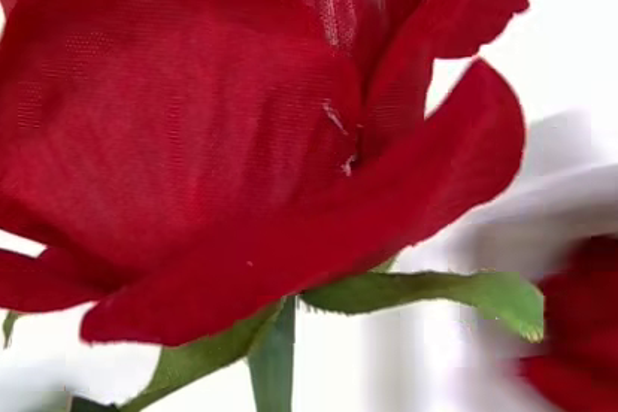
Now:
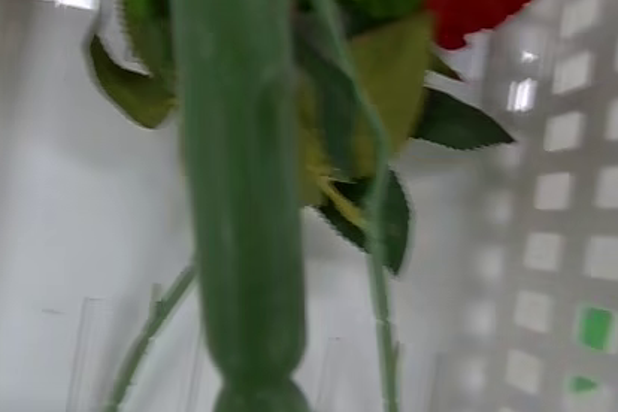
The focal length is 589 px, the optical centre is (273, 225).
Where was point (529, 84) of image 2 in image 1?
out of view
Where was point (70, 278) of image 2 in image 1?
out of view
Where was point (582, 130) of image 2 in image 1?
out of view
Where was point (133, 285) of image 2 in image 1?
out of view
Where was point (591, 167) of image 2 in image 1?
out of view
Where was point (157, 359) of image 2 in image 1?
out of view
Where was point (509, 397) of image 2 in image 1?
out of view
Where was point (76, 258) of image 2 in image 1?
out of view
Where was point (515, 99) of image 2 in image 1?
out of view
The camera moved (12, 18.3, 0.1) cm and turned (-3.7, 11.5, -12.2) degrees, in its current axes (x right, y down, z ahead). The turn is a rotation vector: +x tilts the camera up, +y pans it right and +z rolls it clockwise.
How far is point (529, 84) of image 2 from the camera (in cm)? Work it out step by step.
Same point in image 1: out of view, so can't triangulate
Estimated depth ~ 25.8 cm
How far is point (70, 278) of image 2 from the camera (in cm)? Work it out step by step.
Same point in image 1: out of view, so can't triangulate
Estimated depth ~ 25.0 cm
